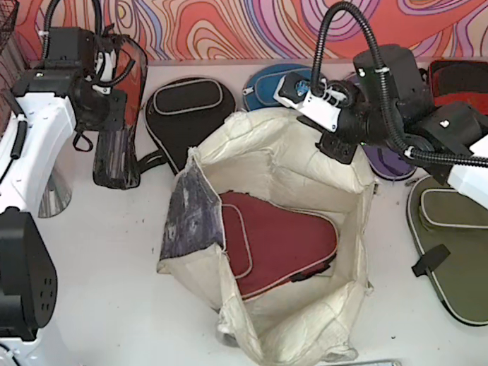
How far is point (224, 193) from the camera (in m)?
0.947
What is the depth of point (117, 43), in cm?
90.0
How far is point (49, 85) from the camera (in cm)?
61.9
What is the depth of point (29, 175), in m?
0.518
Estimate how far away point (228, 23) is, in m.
1.185
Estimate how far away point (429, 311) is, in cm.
86.7
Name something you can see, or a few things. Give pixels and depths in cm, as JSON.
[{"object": "green paddle case", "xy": [461, 245], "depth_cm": 91.9}]
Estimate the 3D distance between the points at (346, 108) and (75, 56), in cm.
36.6
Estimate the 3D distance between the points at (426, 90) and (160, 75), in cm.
79.1
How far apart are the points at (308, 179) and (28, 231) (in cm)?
45.4
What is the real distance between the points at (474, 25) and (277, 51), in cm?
46.0
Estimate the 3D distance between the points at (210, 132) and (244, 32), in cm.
54.1
